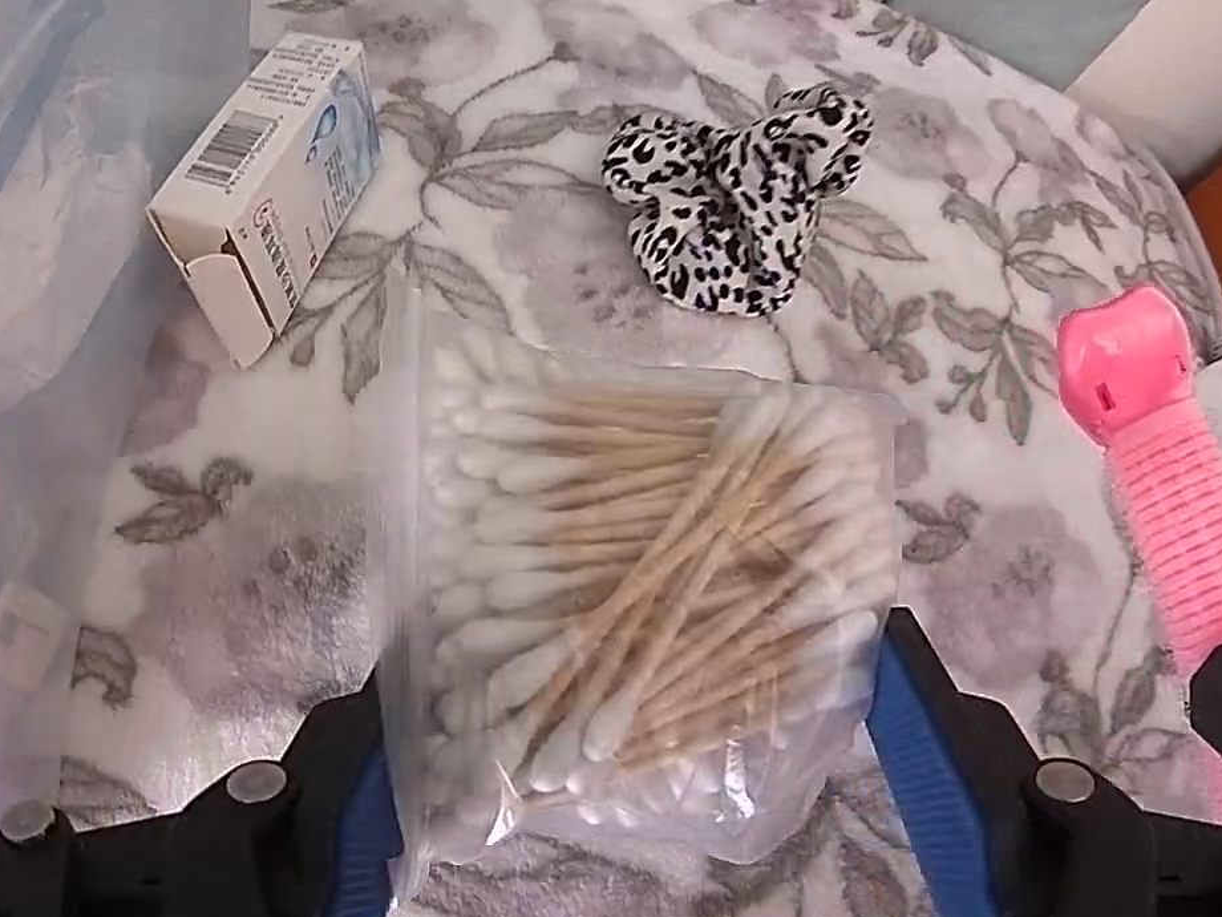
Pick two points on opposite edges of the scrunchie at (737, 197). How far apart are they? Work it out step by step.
Actual span ≈ 5.8 cm
Edges: (733, 128), (765, 318)
Span in pixels = sqrt((765 - 733)^2 + (318 - 128)^2) = 193 px
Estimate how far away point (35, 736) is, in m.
0.132
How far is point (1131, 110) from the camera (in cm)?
39.2
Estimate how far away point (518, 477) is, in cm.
10.4
